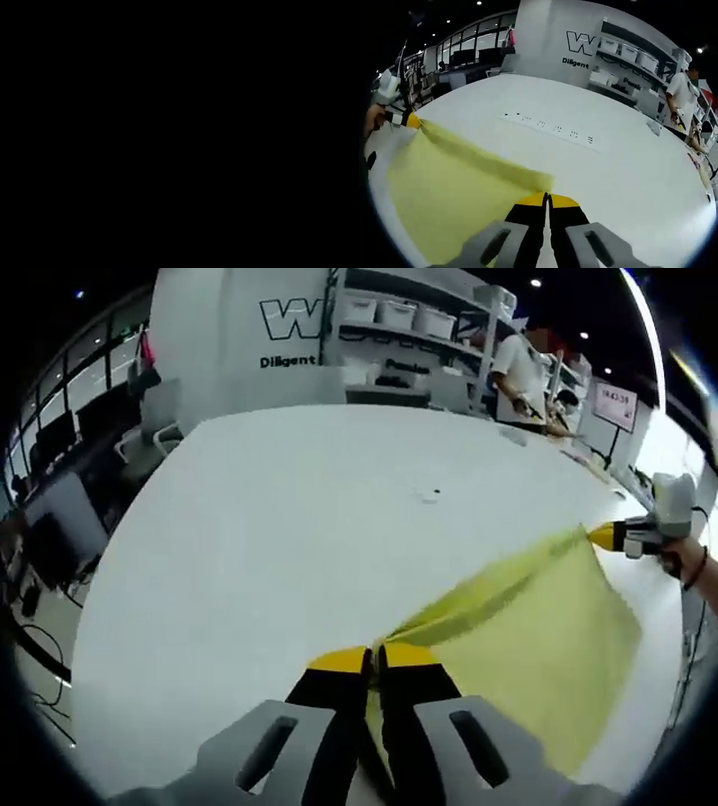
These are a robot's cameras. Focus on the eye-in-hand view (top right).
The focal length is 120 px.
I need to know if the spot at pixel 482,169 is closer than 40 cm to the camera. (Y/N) Y.
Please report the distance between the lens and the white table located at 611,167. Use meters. 0.210 m.
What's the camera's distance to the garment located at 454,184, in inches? 5.1 in.
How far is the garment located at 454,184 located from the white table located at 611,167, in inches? 11.2 in.
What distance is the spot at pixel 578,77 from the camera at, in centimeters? 206.4 cm.
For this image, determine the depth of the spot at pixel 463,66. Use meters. 1.708 m.
